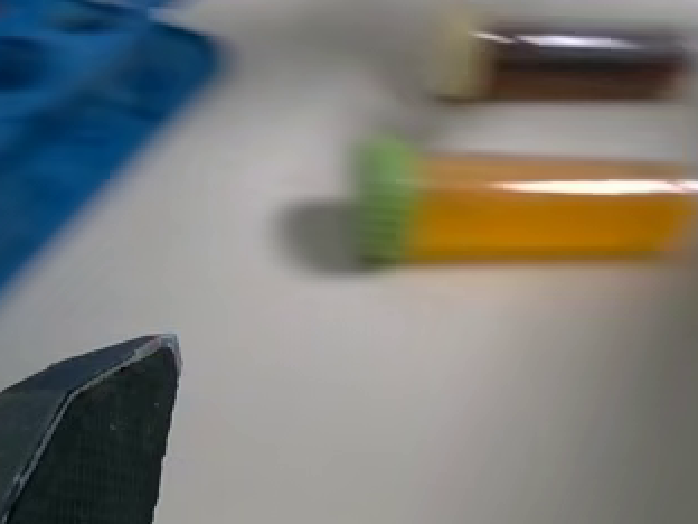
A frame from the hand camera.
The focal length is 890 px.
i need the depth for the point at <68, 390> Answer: From the lens, the point at <68, 390> is about 7.5 centimeters away.
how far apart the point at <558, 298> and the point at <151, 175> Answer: The distance separating the point at <558, 298> and the point at <151, 175> is roughly 12.6 centimeters.
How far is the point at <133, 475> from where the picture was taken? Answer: The camera is separated from the point at <133, 475> by 8.6 centimeters.
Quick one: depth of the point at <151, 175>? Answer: The range from the camera to the point at <151, 175> is 27.2 centimeters.
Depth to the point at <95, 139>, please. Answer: The point at <95, 139> appears at a camera distance of 27.0 centimeters.
